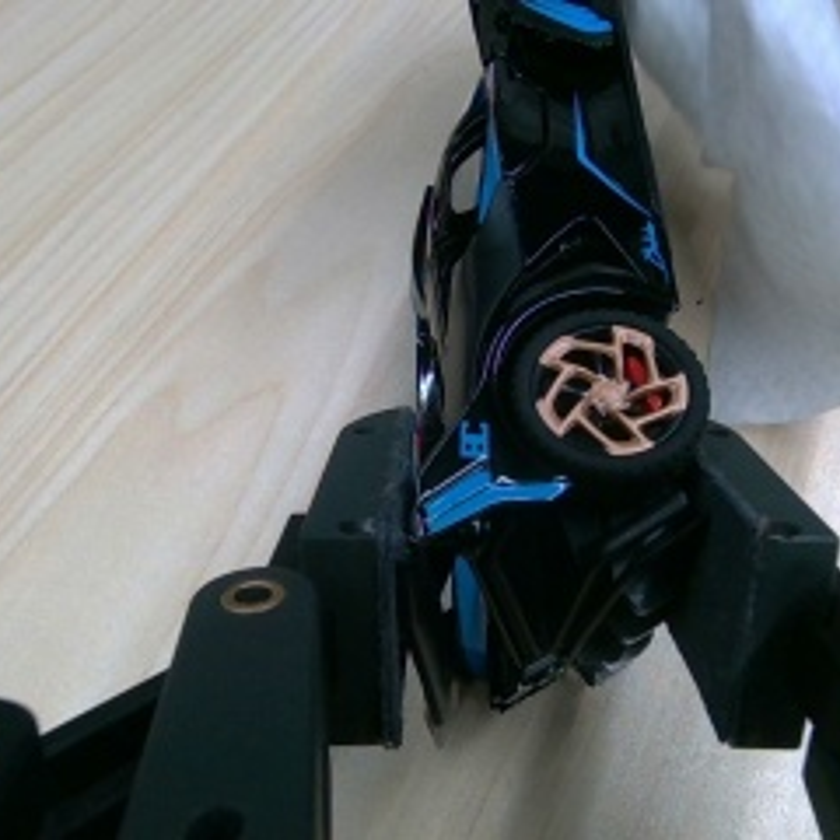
Which piece, right or left, would the wheel land in if the picture were sliced top to bottom at a point between the wipe and the wheel?
left
If a line-scan sensor read this frame column by column starting from the right edge, which would it capture first, the black toy car or the wipe?
the wipe
With focus locked on the black toy car, does the wipe sit behind the focus or in front of the focus?
behind the focus
If the left and right halves of the photo were swapped, would the black toy car end up in the right half?
no
Does reaching the wipe with the camera take a longer move than reaching the black toy car?
yes
